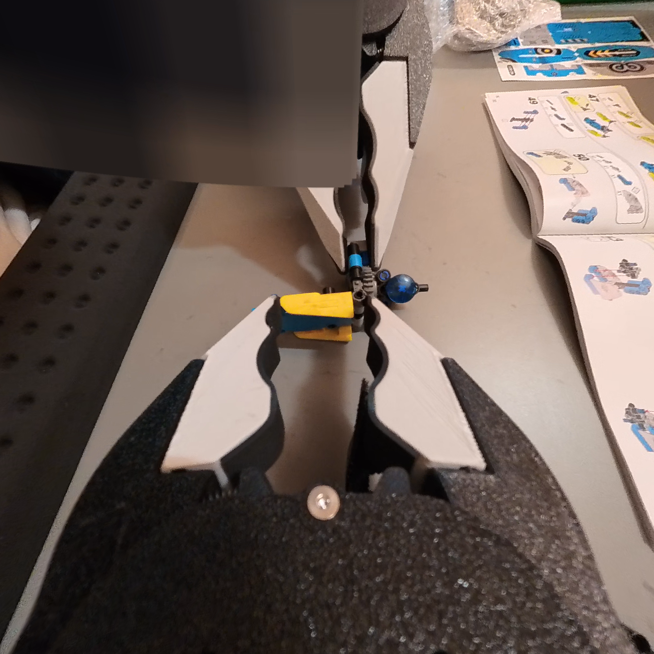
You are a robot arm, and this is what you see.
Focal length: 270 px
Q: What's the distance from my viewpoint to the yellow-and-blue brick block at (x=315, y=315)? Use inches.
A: 5.7in.
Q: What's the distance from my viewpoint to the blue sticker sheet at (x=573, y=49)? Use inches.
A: 11.9in.
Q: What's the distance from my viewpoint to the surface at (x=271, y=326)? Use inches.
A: 4.6in.
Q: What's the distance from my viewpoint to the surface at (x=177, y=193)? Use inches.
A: 8.9in.
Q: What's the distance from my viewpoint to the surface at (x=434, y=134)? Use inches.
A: 10.1in.
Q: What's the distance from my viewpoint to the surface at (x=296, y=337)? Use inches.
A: 7.1in.
